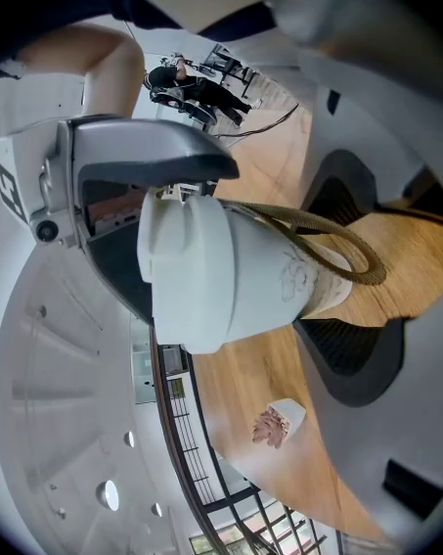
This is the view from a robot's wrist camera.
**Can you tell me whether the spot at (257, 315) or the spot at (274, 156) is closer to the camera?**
The spot at (257, 315)

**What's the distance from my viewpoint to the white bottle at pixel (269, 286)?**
5.8cm

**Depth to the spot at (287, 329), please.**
22.4cm

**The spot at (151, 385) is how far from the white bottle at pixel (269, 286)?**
638.0cm

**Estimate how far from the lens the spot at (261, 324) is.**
6.5cm

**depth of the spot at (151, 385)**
437.9cm

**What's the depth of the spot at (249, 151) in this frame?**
32.1cm

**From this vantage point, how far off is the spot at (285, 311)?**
7.0cm

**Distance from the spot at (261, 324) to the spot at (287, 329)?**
19.3cm

